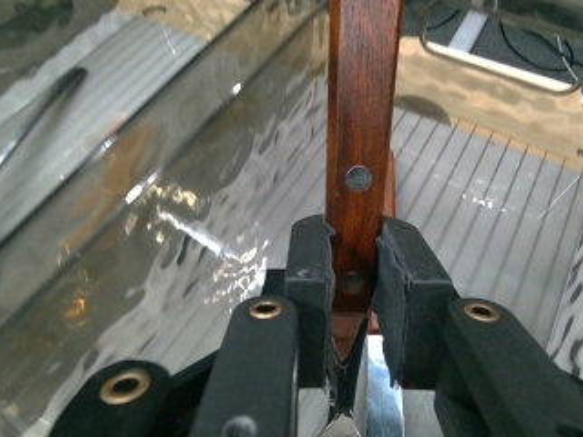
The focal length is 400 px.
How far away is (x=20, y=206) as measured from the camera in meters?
0.221

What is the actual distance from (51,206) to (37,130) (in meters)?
0.154

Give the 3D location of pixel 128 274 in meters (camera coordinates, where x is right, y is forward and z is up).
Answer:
(-0.057, 0.141, -0.019)

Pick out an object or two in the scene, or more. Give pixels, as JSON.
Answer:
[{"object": "wooden-handled knife", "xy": [363, 128]}]

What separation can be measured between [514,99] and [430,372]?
0.190 meters

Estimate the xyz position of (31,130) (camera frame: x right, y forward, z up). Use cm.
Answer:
(-15.9, 24.9, 5.4)

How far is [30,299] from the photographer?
11.0 centimetres

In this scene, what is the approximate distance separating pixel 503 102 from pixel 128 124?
0.627ft

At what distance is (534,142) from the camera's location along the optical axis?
213mm

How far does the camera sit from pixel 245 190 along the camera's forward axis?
0.626 ft

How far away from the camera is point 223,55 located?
0.171 metres

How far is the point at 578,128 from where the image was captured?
0.652 feet

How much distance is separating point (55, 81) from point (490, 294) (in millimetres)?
293

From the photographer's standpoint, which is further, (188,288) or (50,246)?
(188,288)

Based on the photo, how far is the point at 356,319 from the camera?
9.2 centimetres

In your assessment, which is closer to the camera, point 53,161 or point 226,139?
point 226,139

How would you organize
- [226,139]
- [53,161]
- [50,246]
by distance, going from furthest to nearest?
1. [53,161]
2. [226,139]
3. [50,246]

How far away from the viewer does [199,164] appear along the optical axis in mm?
148
